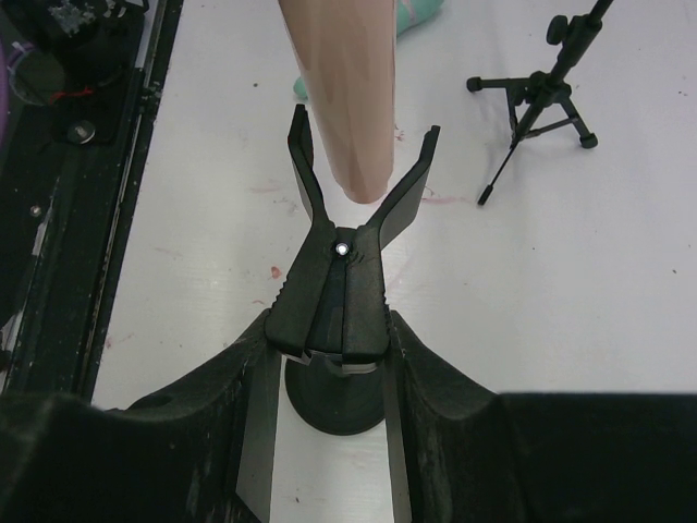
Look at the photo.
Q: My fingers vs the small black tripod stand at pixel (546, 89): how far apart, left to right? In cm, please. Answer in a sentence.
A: The side-to-side move that centers the gripper on the small black tripod stand at pixel (546, 89) is 19.1 cm to the right.
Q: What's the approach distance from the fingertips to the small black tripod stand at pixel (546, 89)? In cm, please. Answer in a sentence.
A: Looking down the gripper's axis, the fingertips are behind the small black tripod stand at pixel (546, 89) by 30.0 cm.
